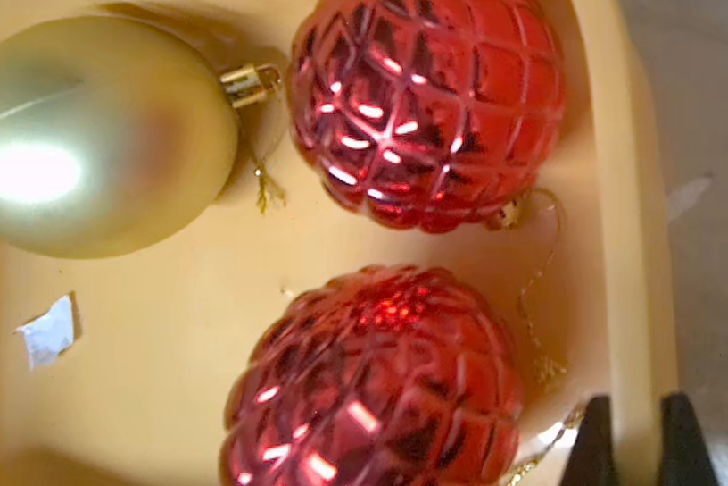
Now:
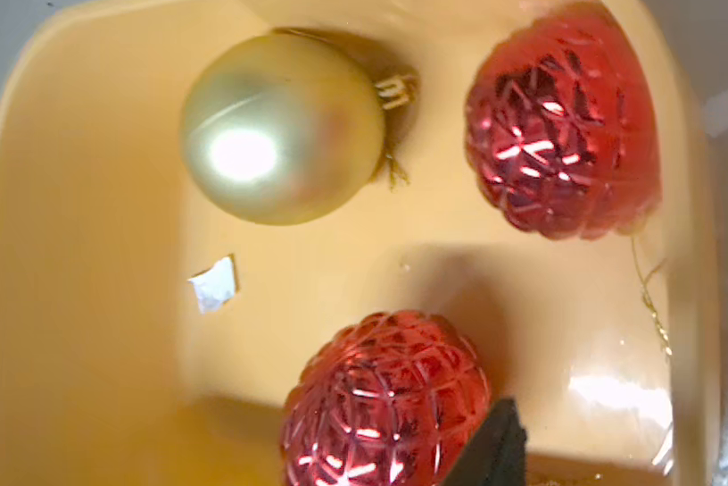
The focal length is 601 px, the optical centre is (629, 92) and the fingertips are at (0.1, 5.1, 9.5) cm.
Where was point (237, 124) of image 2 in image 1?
[20, 133]
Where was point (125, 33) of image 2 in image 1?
out of view
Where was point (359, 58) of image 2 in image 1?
[198, 43]
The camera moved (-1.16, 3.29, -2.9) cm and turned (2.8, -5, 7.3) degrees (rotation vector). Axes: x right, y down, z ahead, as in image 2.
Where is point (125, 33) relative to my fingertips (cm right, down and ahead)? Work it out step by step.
Match in image 1: out of view, so can't triangulate
Depth ≈ 19.7 cm
Right of the camera ≈ -16.6 cm
Down from the camera ≈ -1.8 cm
From the fingertips = (right, down, depth) - fingertips = (-16.6, -1.8, 19.7) - (0.1, 5.1, 9.5) = (-16.7, -6.9, 10.2) cm
Between the fingers? no
